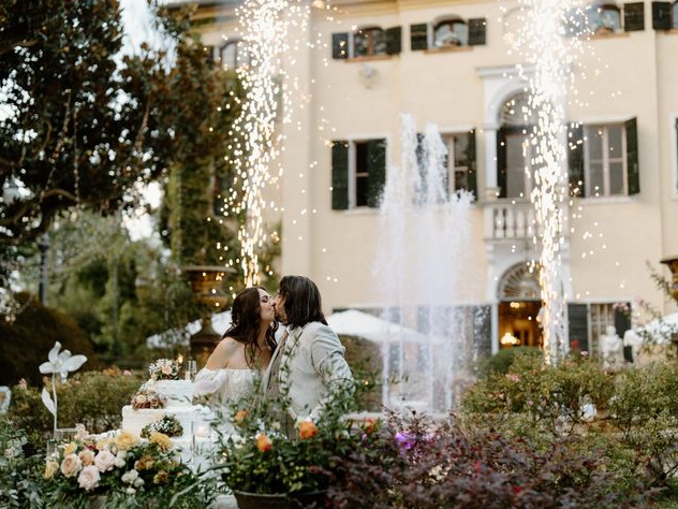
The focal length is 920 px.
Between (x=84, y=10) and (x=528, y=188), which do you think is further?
(x=528, y=188)

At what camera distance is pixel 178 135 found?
15.0 metres

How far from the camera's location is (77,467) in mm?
5084

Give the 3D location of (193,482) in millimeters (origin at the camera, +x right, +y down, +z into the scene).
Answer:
(-809, 1269, 5126)

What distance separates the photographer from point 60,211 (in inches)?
584

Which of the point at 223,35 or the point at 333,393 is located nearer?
the point at 333,393

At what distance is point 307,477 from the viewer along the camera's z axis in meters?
4.38

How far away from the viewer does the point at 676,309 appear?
18.2 metres

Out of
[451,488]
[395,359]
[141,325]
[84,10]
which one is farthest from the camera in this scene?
[141,325]

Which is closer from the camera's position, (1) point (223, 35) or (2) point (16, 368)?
(2) point (16, 368)

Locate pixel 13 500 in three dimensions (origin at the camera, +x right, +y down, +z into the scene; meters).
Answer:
(-1.95, 1.47, 5.51)

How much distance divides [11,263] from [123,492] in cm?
1126

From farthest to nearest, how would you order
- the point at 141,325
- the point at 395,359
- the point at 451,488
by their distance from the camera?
the point at 141,325 → the point at 395,359 → the point at 451,488

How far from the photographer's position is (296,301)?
5.21 m

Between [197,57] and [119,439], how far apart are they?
11.5 metres

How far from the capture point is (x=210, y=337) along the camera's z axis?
581 inches

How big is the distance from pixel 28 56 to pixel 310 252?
8.50 metres

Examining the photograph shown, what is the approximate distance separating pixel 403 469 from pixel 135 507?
1.50m

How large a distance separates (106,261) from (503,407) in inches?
783

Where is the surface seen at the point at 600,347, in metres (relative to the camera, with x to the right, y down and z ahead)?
(5.10, 1.81, 17.98)

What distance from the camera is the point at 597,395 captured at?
8700 millimetres

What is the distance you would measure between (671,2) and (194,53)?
33.1 feet

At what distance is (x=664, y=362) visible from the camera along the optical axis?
364 inches
